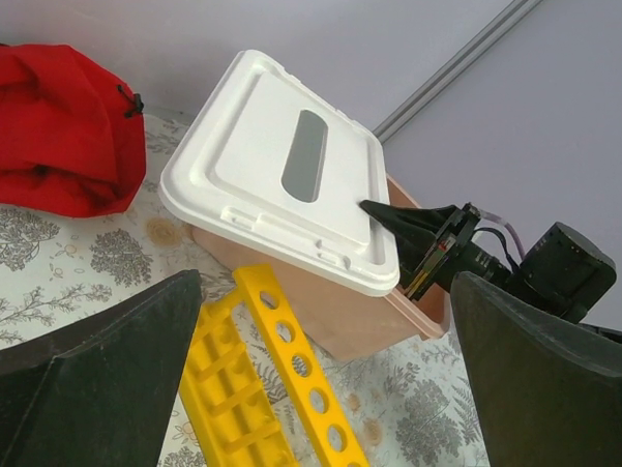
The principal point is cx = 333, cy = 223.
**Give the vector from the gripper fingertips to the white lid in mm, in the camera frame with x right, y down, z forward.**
(-52, -87, 260)

